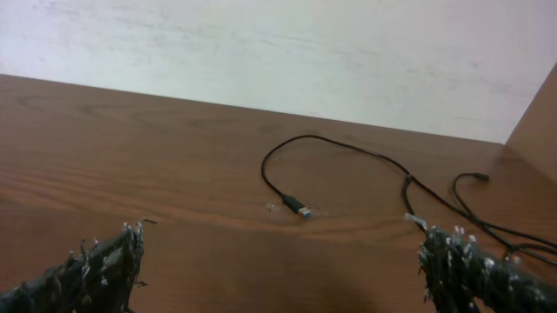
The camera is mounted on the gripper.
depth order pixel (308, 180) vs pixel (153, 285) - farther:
pixel (308, 180)
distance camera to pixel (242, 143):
49 cm
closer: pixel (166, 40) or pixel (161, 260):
pixel (161, 260)
